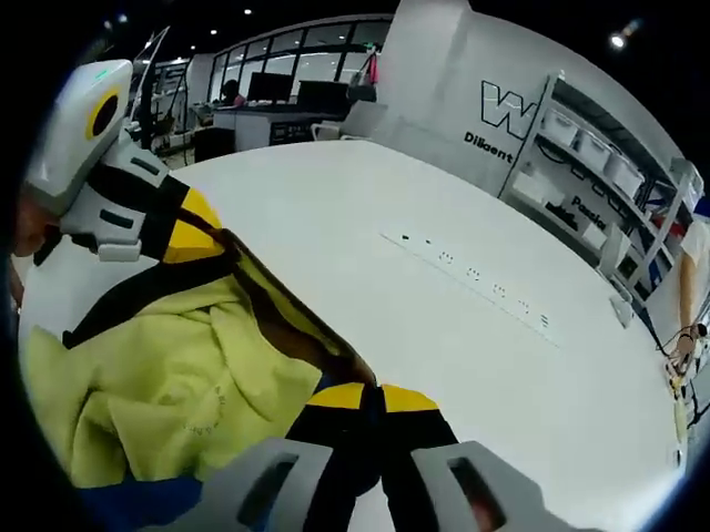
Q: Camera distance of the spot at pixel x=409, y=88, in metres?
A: 1.717 metres
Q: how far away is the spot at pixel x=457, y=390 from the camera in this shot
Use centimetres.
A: 15.6 centimetres
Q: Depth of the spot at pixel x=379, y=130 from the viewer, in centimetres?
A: 180.1 centimetres
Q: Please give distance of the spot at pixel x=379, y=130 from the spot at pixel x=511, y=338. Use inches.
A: 83.0 inches
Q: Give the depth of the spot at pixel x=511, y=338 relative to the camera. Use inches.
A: 8.3 inches
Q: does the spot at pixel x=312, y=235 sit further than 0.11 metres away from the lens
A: yes
